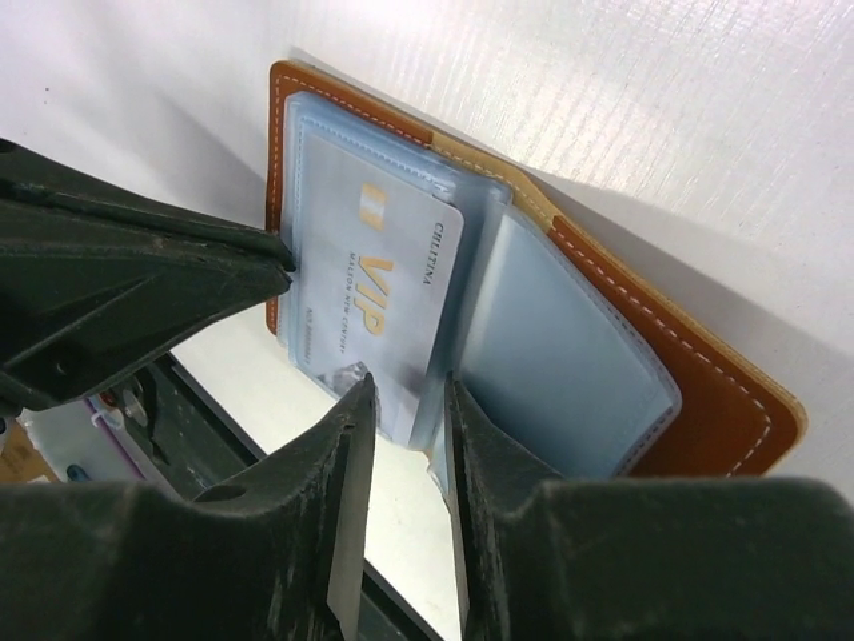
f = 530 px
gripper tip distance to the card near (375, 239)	44 millimetres.
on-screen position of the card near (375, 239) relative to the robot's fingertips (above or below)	Above.
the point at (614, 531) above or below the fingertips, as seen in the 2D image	Below.
